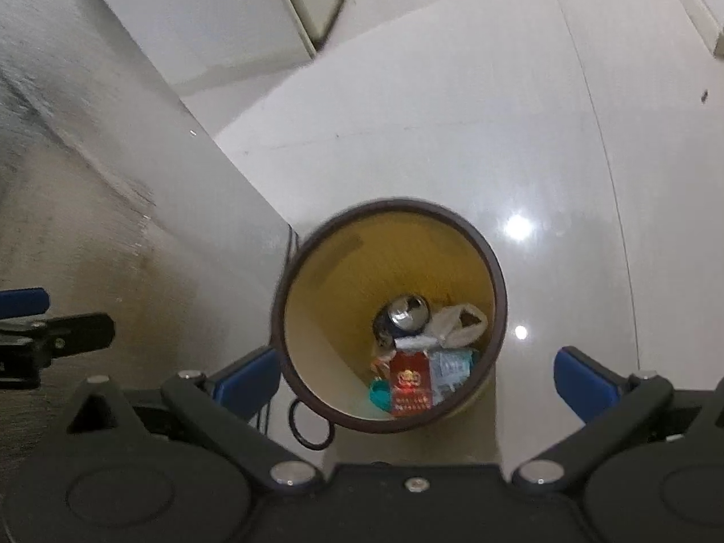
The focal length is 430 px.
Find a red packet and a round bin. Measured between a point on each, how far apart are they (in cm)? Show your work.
Red packet: at (410, 368), depth ≈ 52.3 cm
Round bin: at (381, 250), depth ≈ 53.1 cm
Offset in the image plane ≈ 15.5 cm
Depth offset = 53.1 - 52.3 = 0.8 cm
Total distance = sqrt(offset in the image plane^2 + depth offset^2) = sqrt(15.5^2 + 0.8^2) = 15.5 cm
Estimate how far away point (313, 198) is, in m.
0.841
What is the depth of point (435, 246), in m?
0.513
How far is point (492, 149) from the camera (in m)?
0.800
